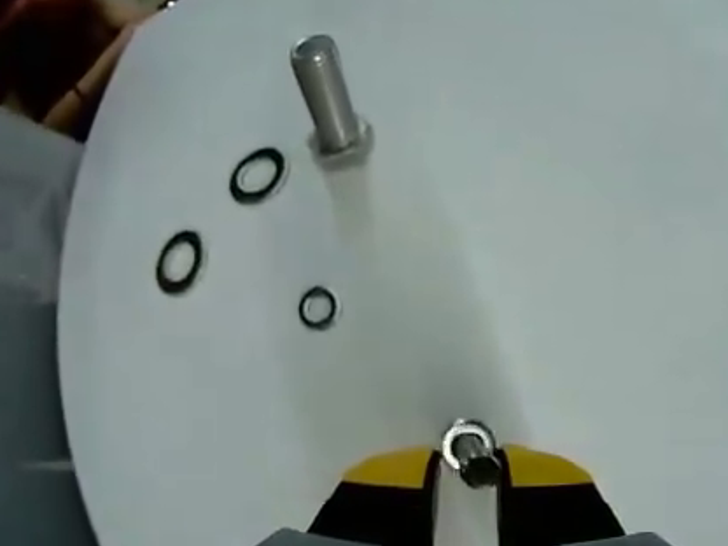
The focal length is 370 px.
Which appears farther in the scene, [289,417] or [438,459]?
[289,417]

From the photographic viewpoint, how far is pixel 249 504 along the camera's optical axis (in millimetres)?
137

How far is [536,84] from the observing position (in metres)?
0.181

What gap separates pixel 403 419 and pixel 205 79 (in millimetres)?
273

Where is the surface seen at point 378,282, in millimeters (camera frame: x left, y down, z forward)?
(-6, 4, 158)

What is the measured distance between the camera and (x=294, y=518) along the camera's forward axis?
132mm

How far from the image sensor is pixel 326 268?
0.542ft

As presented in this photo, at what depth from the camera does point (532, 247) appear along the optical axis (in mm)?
149

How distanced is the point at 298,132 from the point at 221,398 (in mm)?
143

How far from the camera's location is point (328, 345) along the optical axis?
0.153 meters

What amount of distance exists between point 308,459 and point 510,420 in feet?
0.273

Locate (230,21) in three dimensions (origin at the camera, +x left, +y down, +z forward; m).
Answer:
(0.142, -0.232, 0.277)

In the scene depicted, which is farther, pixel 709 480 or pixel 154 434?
pixel 154 434

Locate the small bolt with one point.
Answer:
[473,457]

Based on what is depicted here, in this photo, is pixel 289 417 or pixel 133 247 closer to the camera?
pixel 289 417

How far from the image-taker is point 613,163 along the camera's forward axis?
15.4 cm

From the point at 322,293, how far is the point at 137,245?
0.133 m

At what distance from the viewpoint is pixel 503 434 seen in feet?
0.413
